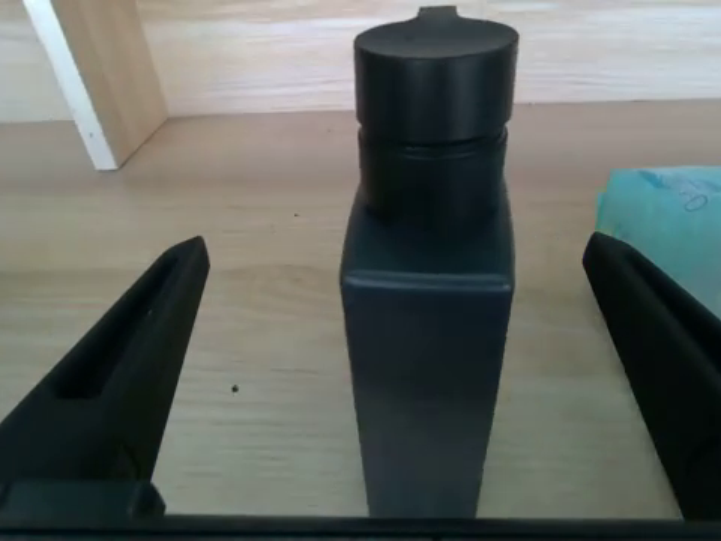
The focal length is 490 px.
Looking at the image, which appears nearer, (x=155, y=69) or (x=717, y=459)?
(x=717, y=459)

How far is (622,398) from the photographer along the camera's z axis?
0.18 meters

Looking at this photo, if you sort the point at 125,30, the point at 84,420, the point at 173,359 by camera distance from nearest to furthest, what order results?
the point at 84,420
the point at 173,359
the point at 125,30

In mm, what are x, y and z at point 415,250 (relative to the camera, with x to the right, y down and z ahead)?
(10, -4, 92)

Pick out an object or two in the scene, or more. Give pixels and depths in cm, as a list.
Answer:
- upright black square bottle [427,346]: 9.7 cm

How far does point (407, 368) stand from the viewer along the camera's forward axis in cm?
10.2

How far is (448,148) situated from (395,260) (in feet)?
0.07

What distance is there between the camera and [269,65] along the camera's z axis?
15.52 inches

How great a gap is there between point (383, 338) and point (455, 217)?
0.03 metres

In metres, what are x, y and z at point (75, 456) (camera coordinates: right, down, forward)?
(-0.038, 0.025, 0.066)

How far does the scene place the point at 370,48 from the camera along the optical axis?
80mm

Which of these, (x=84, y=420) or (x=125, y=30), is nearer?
(x=84, y=420)

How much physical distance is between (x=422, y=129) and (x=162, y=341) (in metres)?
0.06

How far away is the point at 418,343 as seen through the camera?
0.10 m

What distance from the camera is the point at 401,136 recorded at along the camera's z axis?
8.3cm

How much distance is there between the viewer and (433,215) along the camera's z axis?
9.3 centimetres

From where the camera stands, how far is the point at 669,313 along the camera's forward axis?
0.304ft

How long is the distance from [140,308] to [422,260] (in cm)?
5.5
